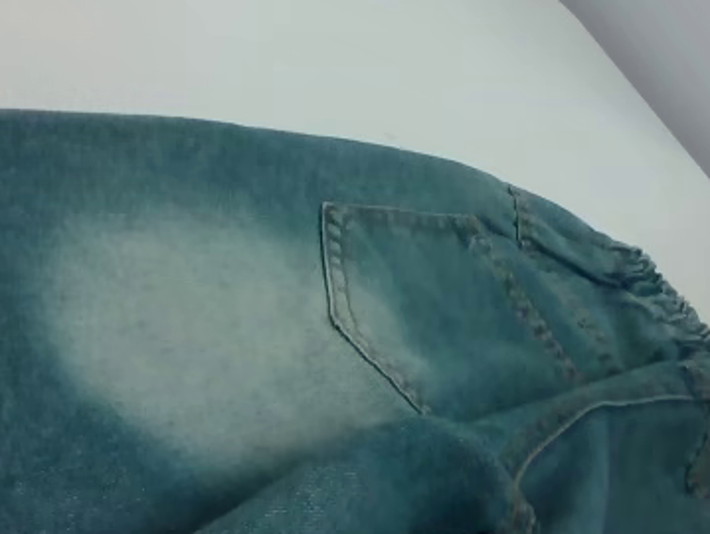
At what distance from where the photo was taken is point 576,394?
1.413ft

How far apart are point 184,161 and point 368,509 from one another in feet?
0.472

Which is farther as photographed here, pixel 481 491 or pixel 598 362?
pixel 598 362

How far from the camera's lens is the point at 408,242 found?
0.476m

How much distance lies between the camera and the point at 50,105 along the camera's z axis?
1.267 feet

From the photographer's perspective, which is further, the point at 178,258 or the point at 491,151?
the point at 491,151

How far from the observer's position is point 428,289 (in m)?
0.465

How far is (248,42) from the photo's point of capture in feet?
1.688

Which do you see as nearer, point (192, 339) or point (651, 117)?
point (192, 339)

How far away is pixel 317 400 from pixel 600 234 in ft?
0.866

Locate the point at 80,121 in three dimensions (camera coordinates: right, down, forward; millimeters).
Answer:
(-86, -46, 374)

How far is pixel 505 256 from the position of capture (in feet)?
1.719

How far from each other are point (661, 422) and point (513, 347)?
61 mm

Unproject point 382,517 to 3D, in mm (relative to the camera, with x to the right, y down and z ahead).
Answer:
(7, 67, 321)

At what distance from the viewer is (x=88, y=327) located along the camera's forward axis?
322 mm

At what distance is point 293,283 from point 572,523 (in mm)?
118

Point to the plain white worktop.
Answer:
(234, 12)

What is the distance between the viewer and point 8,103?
371mm
